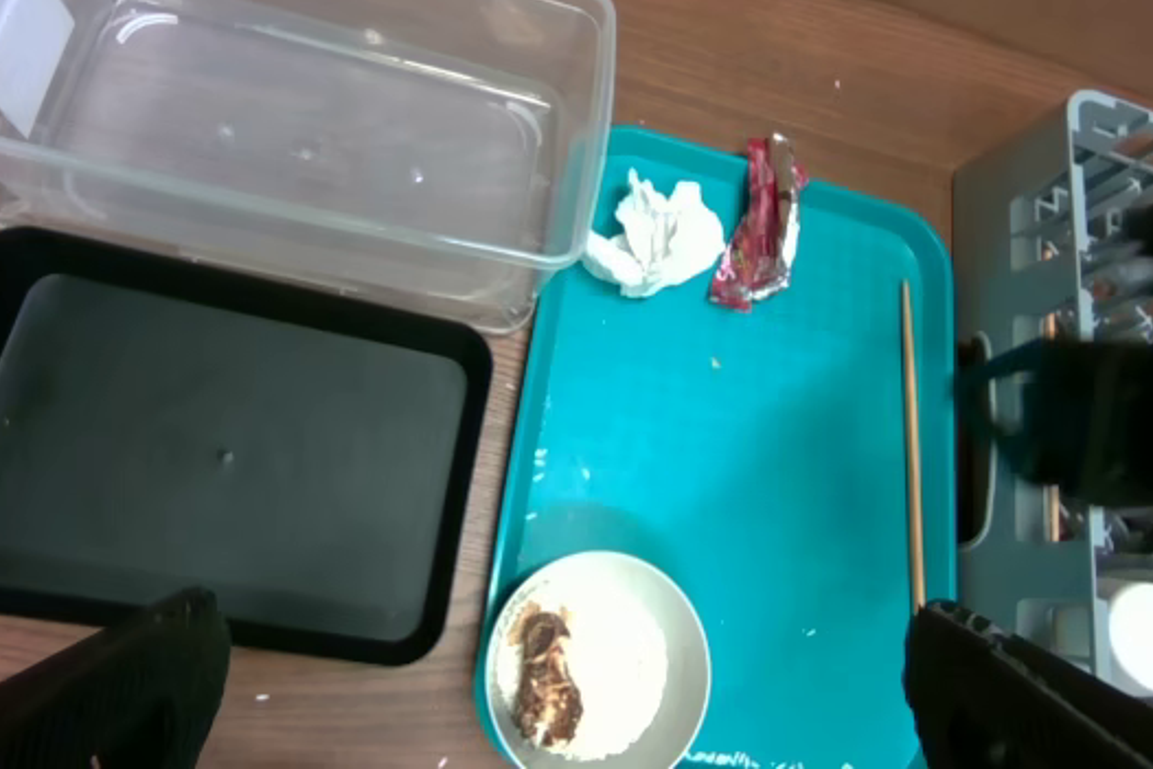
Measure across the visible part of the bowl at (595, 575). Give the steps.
Physical size ~ 12.3 cm
Edge pixels: (487, 660), (709, 660)
Size in pixels = 709 - 487 = 222 px
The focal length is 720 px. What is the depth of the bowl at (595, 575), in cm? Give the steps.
Depth = focal length * physical size / size in pixels = 720 * 12.3 / 222 = 39.9 cm
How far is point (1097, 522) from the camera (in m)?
0.399
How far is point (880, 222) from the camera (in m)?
0.542
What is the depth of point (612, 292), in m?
0.476
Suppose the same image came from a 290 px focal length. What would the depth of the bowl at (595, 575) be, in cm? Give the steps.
Depth = focal length * physical size / size in pixels = 290 * 12.3 / 222 = 16.1 cm
